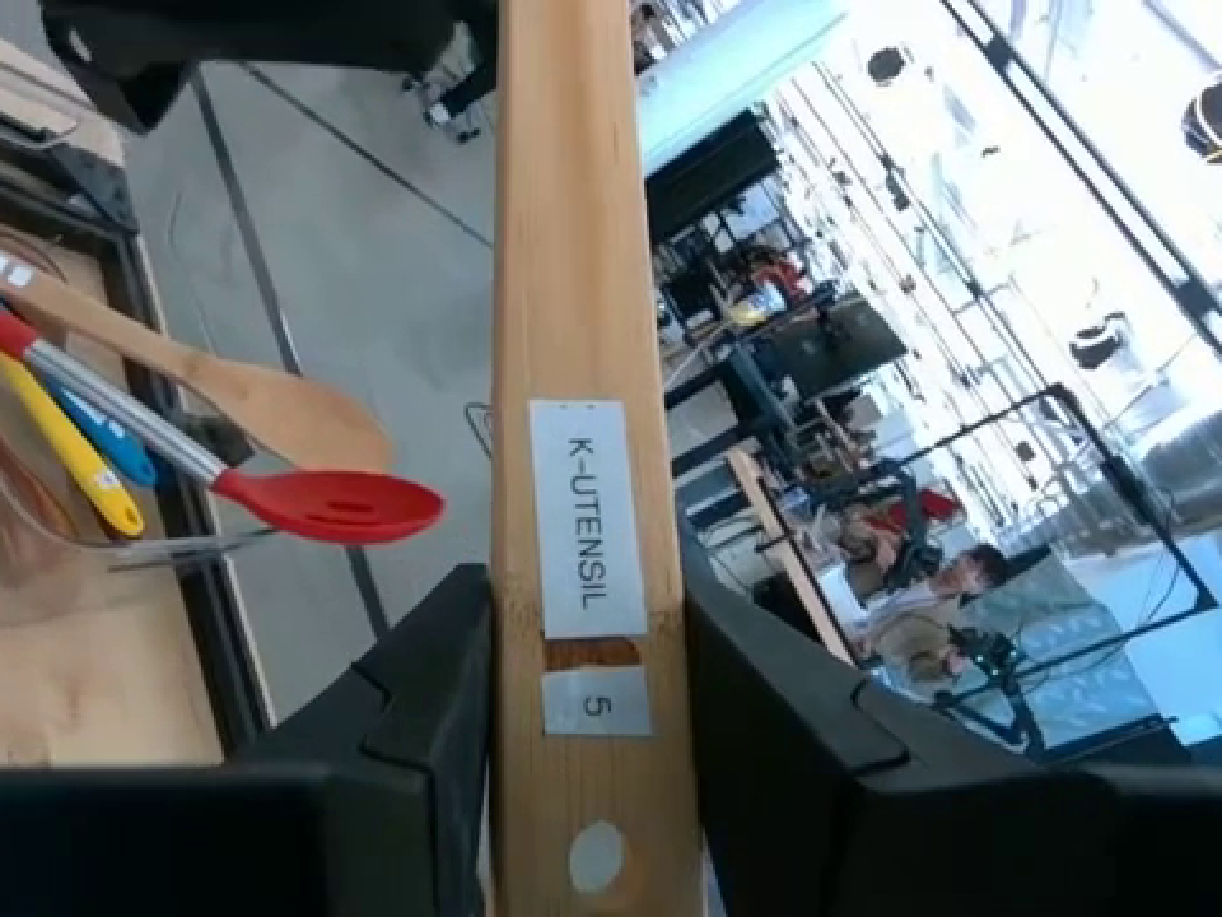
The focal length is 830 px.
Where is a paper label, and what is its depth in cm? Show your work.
Pixel: (581, 431)
Edge pixels: (579, 403), (595, 634)
Span in the image = sqrt((595 - 579)^2 + (634 - 403)^2) = 232 px
True span: about 2.7 cm
Distance from the camera = focal length * true span / span in the image = 830 * 2.7 / 232 = 9.7 cm
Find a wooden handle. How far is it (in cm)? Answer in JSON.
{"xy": [596, 854], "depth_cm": 8.7}
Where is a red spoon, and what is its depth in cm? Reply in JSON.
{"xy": [347, 508], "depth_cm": 40.8}
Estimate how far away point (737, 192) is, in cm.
454.7
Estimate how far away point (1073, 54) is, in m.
3.80
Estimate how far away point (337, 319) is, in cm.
283.9
